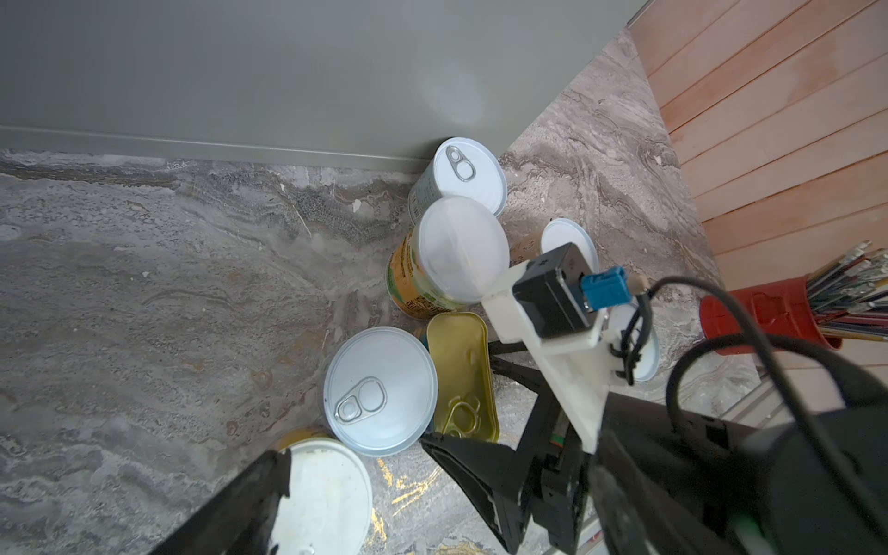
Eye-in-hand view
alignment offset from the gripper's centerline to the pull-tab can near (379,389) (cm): left by 3.4, then down by 5.9
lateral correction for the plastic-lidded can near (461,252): right
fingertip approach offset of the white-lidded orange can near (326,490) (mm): 41
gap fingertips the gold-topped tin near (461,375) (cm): 15.1
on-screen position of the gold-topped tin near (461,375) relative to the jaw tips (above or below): above
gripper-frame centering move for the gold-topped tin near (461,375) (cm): right by 2.3, then down by 8.0
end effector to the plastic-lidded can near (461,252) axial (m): 0.145
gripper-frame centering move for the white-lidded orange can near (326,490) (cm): left by 5.6, then down by 7.7
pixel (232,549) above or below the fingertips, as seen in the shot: below
